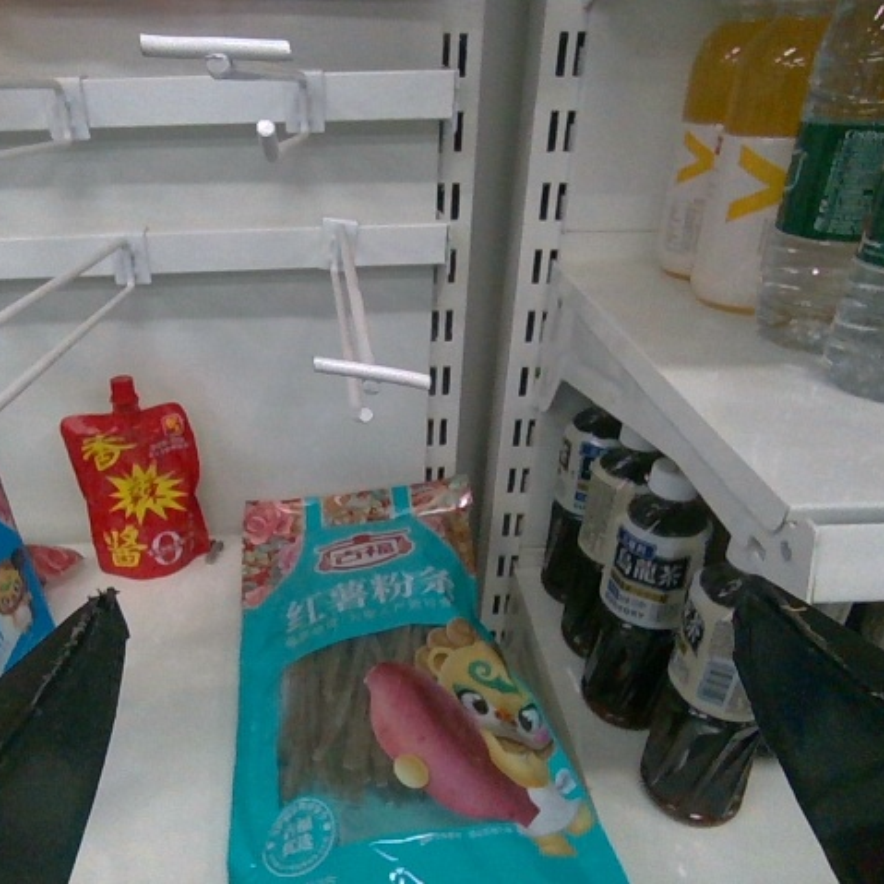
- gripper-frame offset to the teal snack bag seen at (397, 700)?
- Right by 1.8 cm; down by 28.0 cm; forward by 23.1 cm.
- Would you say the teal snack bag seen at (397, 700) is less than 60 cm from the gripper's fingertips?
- Yes.
